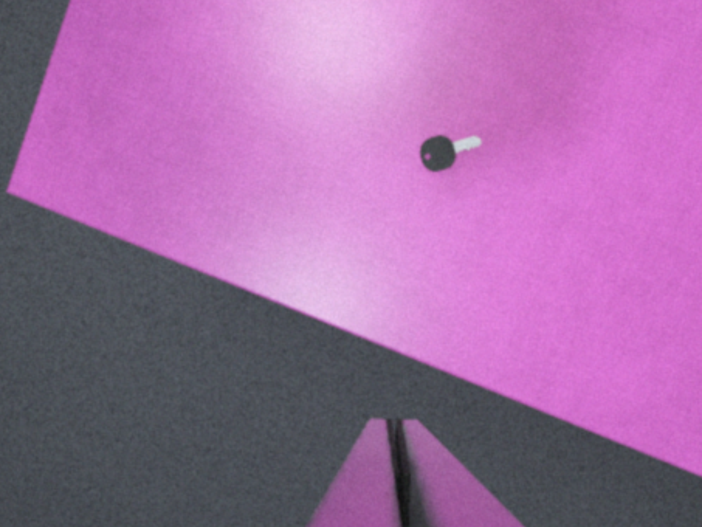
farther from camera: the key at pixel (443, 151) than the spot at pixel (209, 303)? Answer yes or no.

no

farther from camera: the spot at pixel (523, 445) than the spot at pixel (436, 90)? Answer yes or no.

yes

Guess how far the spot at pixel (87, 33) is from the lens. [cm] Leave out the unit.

37.8

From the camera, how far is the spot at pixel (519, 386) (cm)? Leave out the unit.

40.7

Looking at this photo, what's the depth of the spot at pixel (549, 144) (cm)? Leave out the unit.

37.9

